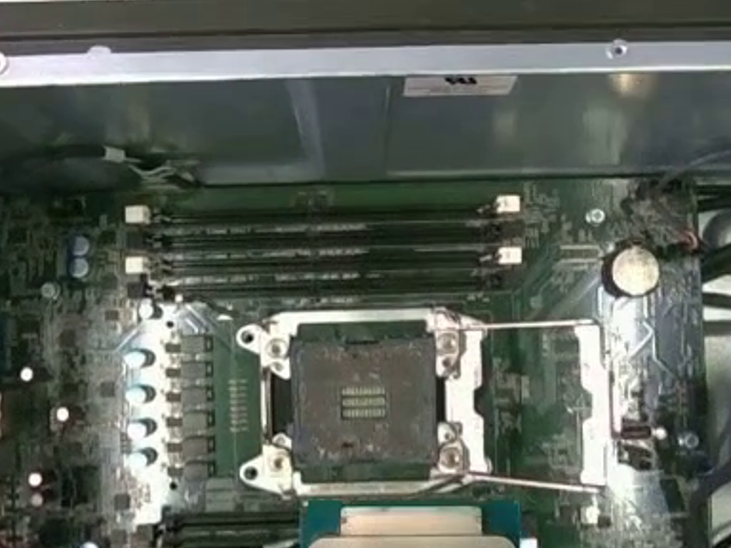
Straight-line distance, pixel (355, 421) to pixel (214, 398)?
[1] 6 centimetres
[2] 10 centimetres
1
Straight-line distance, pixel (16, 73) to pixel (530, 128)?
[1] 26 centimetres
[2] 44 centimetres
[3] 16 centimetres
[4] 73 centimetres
3
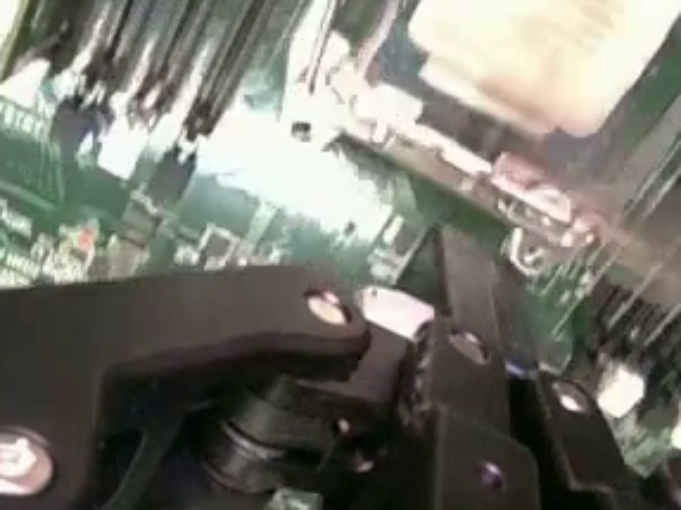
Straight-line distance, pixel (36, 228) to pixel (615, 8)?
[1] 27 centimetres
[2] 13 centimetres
2
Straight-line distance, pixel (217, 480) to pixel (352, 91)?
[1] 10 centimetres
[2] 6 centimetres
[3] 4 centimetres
1
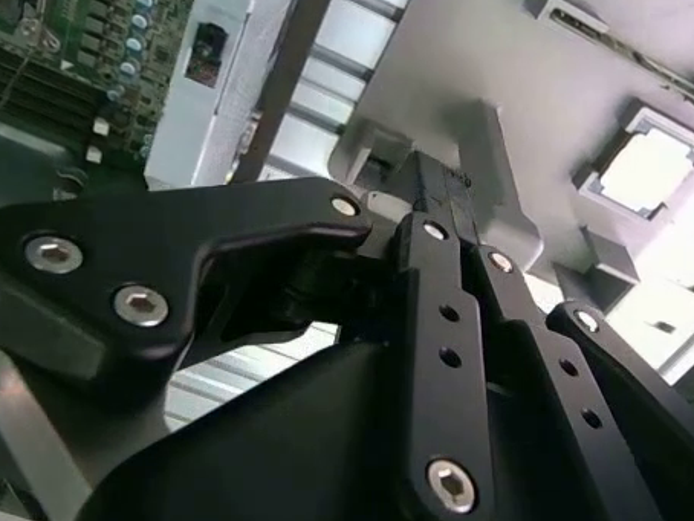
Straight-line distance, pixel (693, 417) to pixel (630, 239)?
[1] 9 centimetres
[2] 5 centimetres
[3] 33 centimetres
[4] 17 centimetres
3
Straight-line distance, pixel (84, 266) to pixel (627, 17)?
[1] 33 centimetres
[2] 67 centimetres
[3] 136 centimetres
1
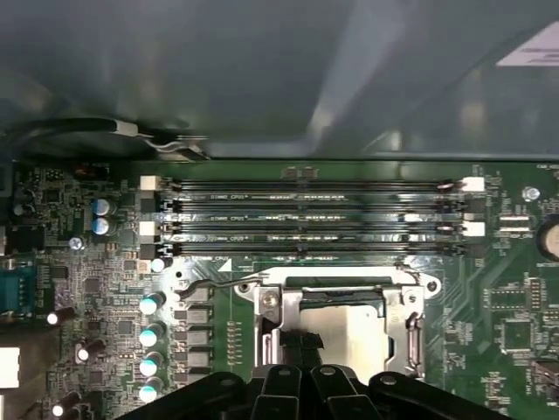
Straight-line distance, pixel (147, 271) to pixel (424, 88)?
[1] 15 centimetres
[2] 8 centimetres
1
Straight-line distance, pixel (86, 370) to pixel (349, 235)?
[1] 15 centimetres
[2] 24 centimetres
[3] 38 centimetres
1
